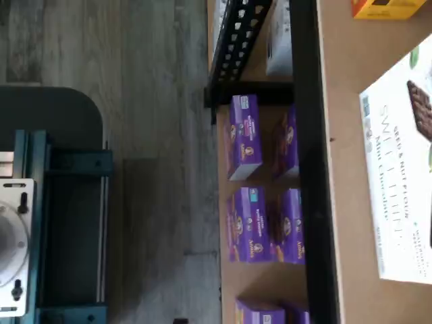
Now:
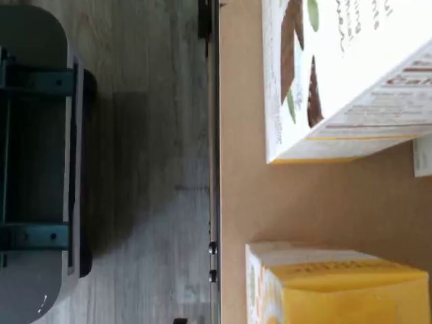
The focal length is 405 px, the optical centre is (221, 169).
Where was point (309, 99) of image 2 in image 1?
out of view
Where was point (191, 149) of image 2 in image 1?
[199, 214]
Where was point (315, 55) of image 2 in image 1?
out of view
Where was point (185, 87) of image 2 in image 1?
[193, 154]
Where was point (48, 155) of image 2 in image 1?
[82, 233]
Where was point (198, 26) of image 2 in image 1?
[206, 99]
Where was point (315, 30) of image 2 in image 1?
out of view
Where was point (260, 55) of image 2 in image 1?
[367, 185]
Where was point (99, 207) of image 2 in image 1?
[107, 275]
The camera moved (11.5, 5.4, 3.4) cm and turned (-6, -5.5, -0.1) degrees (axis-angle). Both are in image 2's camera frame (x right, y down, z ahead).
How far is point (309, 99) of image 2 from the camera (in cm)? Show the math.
Same point in image 1: out of view, so can't triangulate
Depth by eye ≈ 14.1 cm
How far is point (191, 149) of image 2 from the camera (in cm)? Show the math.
Same point in image 1: (199, 214)
Lens distortion: small
With the camera's turn undone = (199, 214) rotated by (6, 5.5, 0.1) degrees = (238, 171)
Shift in x = 238 - 191 = 47 px
Pixels from centre = 238 - 221 = 17 px
Depth = (focal length × move right - pixels from centre × move ahead) / shift = (405 × 11.5 - 17 × 3.4) / 47 = (4657.5 - 57.8) / 47 = 4599.7 / 47 = 97.9 cm
